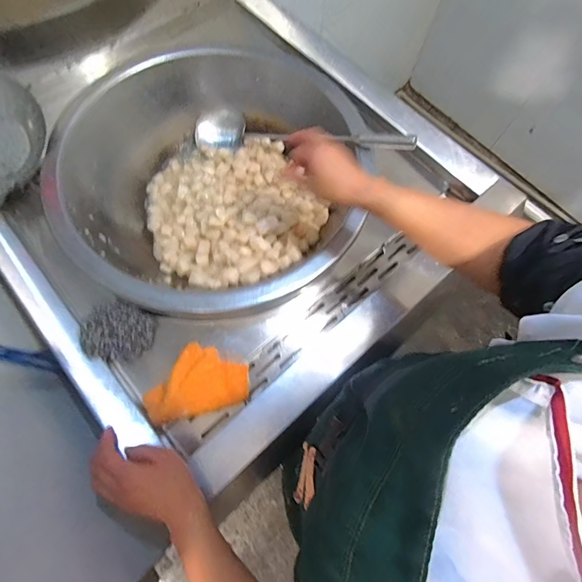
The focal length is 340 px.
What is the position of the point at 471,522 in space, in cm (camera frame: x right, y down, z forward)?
(9.1, 11.7, 17.4)

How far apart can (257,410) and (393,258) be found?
364 millimetres

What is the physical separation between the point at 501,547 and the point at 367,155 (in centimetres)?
61.8

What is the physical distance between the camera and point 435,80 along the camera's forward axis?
179.8 cm

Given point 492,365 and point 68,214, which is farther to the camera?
point 68,214

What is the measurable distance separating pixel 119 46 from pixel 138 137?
222 mm

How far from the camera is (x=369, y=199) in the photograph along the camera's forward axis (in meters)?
0.432

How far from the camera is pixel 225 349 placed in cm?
55.7

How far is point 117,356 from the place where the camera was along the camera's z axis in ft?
1.743

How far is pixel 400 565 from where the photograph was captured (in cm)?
17.3

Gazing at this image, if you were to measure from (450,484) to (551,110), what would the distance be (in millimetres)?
1916

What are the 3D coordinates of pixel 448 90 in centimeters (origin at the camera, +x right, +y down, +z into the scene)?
(81.7, -103.5, 177.3)

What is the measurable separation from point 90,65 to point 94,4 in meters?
0.110

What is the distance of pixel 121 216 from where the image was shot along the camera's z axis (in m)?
0.661

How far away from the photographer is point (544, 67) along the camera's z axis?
4.666 feet

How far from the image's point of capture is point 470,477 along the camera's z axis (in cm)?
18.3

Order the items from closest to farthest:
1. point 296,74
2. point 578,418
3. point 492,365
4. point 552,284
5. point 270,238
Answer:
point 578,418
point 492,365
point 552,284
point 270,238
point 296,74

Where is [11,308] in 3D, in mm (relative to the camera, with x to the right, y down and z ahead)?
(-490, 31, 600)

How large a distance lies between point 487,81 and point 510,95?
0.400 ft

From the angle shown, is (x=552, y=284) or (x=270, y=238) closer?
(x=552, y=284)

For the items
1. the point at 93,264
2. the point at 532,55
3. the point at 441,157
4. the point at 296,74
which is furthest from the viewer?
the point at 532,55

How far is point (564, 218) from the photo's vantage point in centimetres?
167.8

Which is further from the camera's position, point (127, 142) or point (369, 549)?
point (127, 142)
